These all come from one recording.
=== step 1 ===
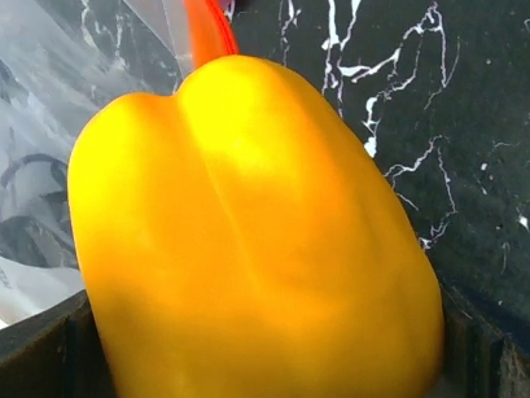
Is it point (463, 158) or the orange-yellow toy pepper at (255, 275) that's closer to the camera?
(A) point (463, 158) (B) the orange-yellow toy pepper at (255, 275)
(B)
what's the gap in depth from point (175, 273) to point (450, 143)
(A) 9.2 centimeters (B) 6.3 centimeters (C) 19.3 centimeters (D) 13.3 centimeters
(C)
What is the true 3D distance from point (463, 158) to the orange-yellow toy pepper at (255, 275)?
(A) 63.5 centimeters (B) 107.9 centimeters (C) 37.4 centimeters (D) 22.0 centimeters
(D)
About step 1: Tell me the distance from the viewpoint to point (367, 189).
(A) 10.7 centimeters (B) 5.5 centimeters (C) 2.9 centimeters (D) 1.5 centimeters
(A)
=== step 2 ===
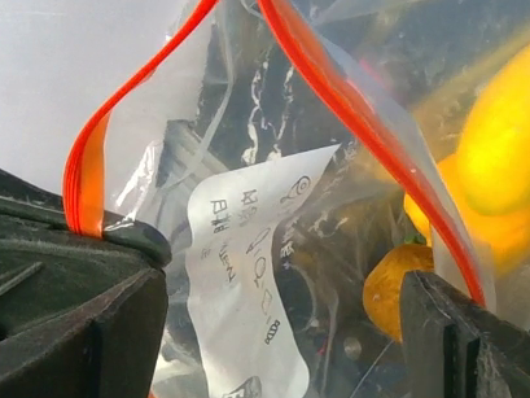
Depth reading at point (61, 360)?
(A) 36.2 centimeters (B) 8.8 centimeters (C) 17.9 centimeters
(B)
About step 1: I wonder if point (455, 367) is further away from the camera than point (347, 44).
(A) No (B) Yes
(A)
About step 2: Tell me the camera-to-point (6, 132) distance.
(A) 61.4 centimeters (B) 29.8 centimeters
(A)
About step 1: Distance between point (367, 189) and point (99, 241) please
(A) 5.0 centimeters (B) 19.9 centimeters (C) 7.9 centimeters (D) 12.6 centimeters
(A)
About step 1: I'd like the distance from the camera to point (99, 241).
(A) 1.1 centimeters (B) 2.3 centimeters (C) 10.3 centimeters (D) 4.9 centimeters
(C)
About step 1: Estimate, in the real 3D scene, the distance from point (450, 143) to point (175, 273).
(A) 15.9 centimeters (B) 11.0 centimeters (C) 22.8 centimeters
(C)
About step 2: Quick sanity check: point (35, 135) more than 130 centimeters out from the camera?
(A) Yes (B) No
(B)
